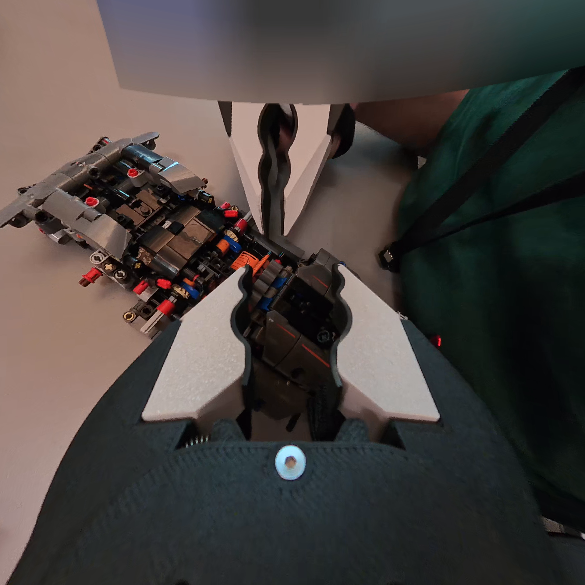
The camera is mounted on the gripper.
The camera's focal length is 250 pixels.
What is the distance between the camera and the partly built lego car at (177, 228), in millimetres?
I'd estimate 150mm.
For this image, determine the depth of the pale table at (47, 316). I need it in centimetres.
Around 15.4cm.
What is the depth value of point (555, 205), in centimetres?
It's 14.0cm away.
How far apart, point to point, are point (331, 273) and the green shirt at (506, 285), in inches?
approx 4.6in
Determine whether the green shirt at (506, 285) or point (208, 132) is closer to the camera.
That would be the green shirt at (506, 285).
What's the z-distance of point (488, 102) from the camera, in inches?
Looks like 7.0in.
